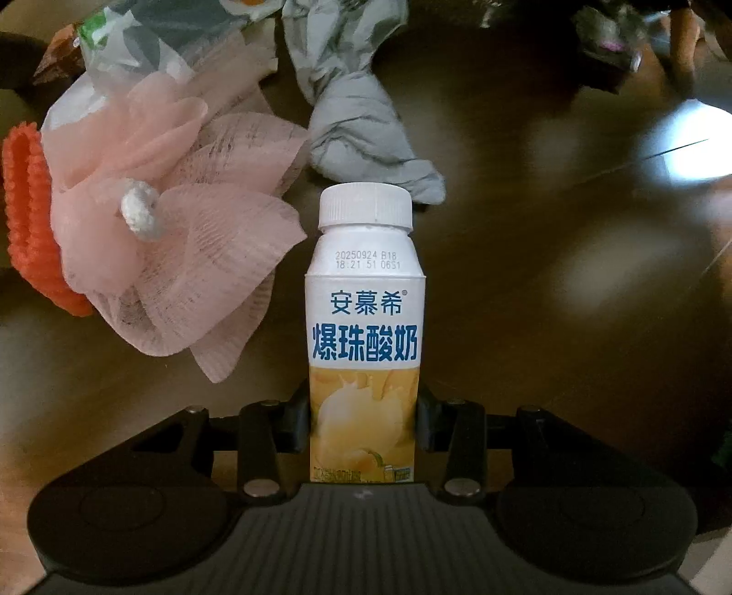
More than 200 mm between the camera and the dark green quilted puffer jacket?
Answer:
no dark green quilted puffer jacket in this image
Is a white yogurt bottle in the frame?
Answer:
yes
Which is the far one, the surface at (418, 350) or the surface at (500, 370)?
Answer:
surface at (500, 370)
